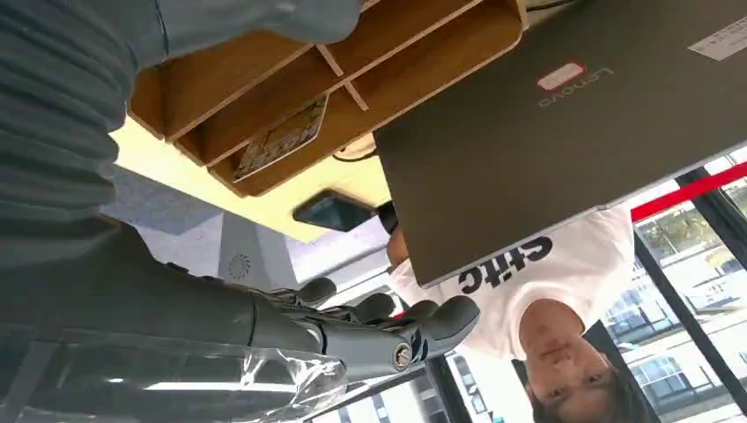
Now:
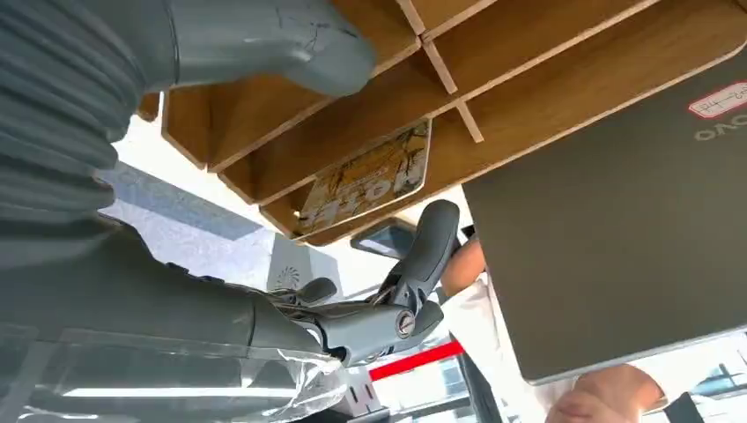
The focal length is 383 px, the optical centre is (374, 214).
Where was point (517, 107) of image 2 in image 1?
[391, 84]
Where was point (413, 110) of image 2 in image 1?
[315, 89]
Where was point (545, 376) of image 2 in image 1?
[434, 279]
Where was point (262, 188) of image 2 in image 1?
[208, 152]
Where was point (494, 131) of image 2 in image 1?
[379, 100]
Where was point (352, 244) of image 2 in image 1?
[295, 216]
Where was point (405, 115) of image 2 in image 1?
[309, 93]
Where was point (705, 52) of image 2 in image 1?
[498, 45]
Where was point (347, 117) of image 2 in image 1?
[269, 96]
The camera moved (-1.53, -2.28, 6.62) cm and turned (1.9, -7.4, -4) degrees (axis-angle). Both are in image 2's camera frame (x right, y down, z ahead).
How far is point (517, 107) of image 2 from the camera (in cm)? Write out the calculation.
In image 1: (391, 84)
Lens distortion: small
With the camera's turn undone = (391, 84) rotated by (-1.9, 7.4, 4) degrees = (449, 99)
Parallax in x = 449 − 517 = -68 px
Pixels from centre = 449 − 374 = 75 px
Depth = (focal length × move right − pixels from centre × move ahead) ÷ parallax = (383 × (-1.53) − 75 × 6.62) ÷ (-68) = (-585.99 − 496.5) ÷ (-68) = -1082.49 ÷ (-68) = 15.9 cm
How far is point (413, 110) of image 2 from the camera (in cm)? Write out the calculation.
In image 1: (315, 89)
Lens distortion: small
With the camera's turn undone = (315, 89) rotated by (-1.9, 7.4, 4) degrees = (373, 102)
Parallax in x = 373 − 413 = -40 px
Pixels from centre = 373 − 374 = -1 px
Depth = (focal length × move right − pixels from centre × move ahead) ÷ parallax = (383 × (-1.53) − (-1) × 6.62) ÷ (-40) = (-585.99 − (-6.62)) ÷ (-40) = -579.37 ÷ (-40) = 14.5 cm
